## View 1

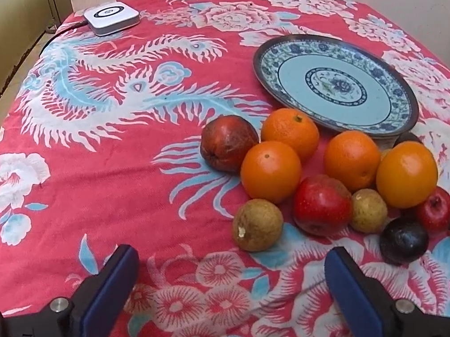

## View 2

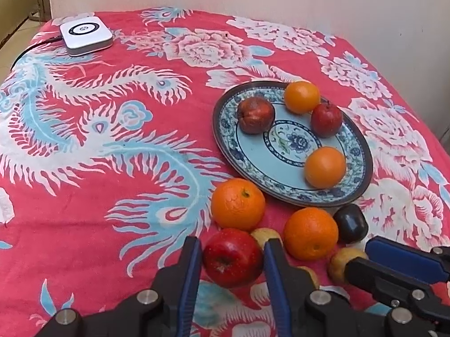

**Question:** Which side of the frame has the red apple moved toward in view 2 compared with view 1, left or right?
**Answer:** left

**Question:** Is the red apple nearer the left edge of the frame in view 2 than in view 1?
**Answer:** yes

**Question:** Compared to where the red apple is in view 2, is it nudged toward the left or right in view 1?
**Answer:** right

